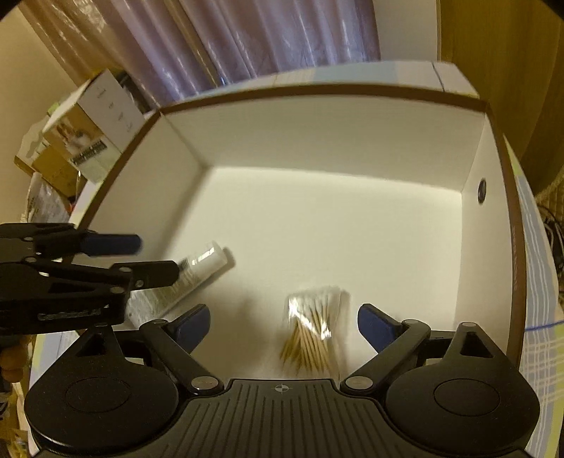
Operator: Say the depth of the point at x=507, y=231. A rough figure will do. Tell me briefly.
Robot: Roughly 11cm from the viewpoint.
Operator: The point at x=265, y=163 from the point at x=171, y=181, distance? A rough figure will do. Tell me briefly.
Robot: Straight line: 12cm.
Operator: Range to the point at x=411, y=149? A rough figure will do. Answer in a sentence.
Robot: It's about 20cm away.
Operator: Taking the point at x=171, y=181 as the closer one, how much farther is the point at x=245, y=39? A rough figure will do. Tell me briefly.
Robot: About 71cm further away.
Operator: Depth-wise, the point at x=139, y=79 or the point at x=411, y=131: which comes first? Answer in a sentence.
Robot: That would be the point at x=411, y=131.
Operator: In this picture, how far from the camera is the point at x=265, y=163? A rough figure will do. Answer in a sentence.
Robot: It's about 30cm away.
